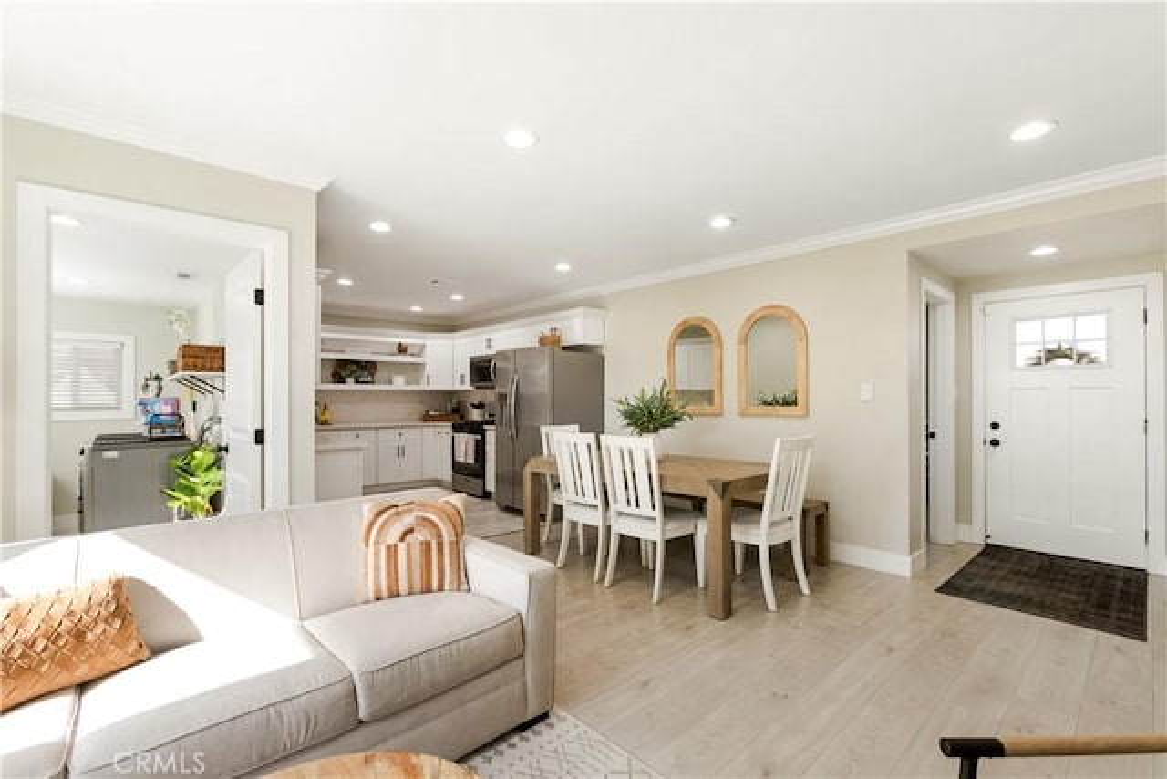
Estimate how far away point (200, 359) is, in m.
3.404
